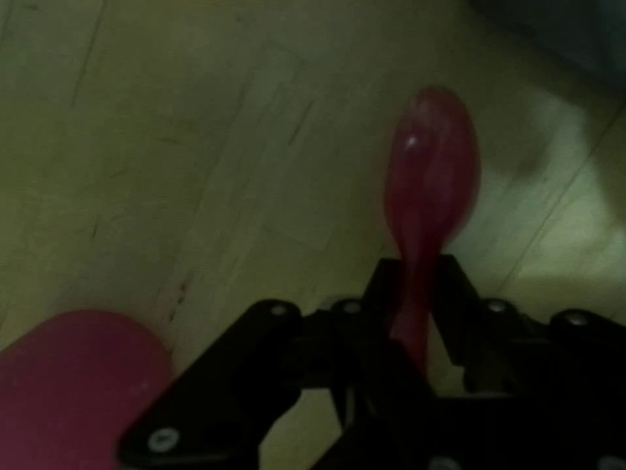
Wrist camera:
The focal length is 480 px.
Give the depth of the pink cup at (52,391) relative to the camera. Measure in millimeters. Around 125 millimeters.
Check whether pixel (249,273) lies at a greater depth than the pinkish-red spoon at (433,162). yes
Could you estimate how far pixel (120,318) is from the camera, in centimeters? Somewhere near 17.3 centimeters.
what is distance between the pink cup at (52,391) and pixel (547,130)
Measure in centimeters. Estimated: 16.8 centimeters.
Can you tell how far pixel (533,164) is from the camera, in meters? Roughly 0.163 meters from the viewpoint.
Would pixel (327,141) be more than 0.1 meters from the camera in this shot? yes
